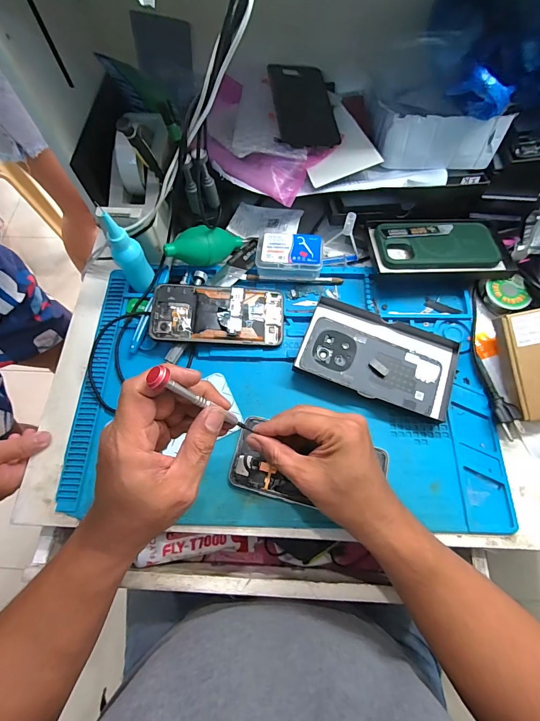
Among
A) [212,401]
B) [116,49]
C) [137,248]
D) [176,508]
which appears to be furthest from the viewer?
[116,49]

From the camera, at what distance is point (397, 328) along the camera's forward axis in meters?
0.426

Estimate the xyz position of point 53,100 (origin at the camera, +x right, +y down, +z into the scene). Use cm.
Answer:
(-24.3, -29.2, 38.7)

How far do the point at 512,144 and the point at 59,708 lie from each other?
734mm

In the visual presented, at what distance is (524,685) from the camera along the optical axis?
251 millimetres

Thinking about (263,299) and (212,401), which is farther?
(263,299)

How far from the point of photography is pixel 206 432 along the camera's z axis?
10.42 inches

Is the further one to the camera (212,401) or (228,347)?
(228,347)

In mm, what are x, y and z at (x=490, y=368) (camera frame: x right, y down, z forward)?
(260, 10, 406)

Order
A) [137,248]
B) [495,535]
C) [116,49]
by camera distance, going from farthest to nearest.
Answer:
[116,49] > [137,248] > [495,535]

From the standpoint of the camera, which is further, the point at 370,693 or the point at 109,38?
the point at 109,38

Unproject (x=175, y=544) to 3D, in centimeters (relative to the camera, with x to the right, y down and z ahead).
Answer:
(-10.6, 20.7, 38.9)

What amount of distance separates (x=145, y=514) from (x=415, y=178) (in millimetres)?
456

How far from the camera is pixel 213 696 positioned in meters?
0.254

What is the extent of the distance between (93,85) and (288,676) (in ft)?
2.260

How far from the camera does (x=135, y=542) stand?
26.2 cm

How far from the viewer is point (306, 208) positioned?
0.512 meters

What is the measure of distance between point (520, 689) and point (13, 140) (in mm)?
1151

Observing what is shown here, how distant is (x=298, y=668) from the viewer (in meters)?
0.278

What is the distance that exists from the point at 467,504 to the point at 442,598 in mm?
111

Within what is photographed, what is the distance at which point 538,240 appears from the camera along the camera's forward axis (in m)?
0.437

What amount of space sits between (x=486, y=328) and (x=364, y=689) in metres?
0.389

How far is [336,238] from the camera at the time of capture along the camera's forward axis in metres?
0.481
